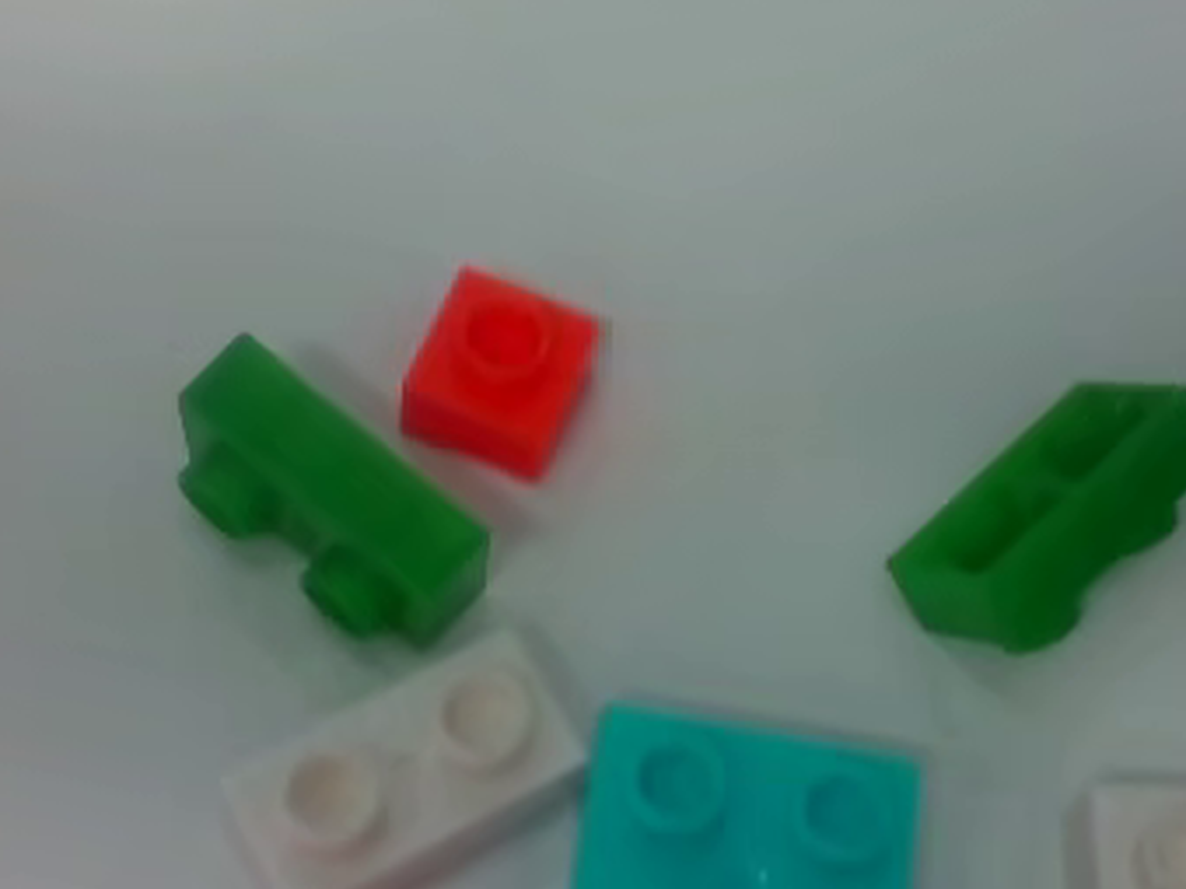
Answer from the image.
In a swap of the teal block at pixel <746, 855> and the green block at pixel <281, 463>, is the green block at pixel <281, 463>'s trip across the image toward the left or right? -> right
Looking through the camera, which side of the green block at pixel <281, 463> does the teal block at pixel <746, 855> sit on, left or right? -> right
